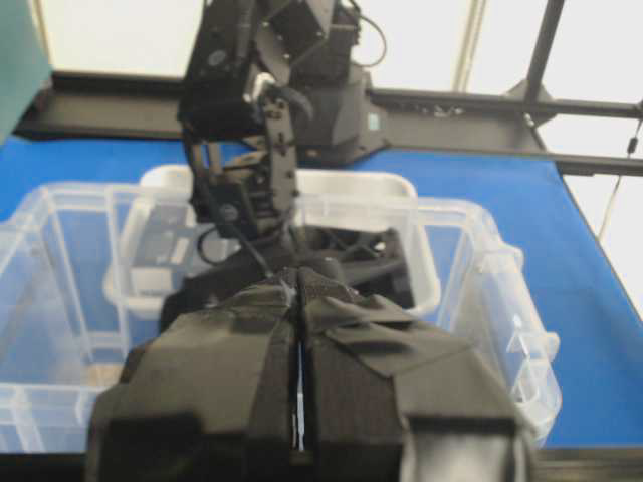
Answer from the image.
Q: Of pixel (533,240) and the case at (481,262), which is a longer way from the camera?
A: Pixel (533,240).
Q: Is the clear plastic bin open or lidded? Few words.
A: Open, no lid on
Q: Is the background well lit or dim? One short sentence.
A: It's well lit, with bright white areas at the top.
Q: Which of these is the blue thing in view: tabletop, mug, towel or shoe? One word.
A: Tabletop
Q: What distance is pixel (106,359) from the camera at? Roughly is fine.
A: About 471mm.
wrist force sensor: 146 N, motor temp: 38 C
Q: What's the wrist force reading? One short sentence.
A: The wrist force sensor reads 146 N.
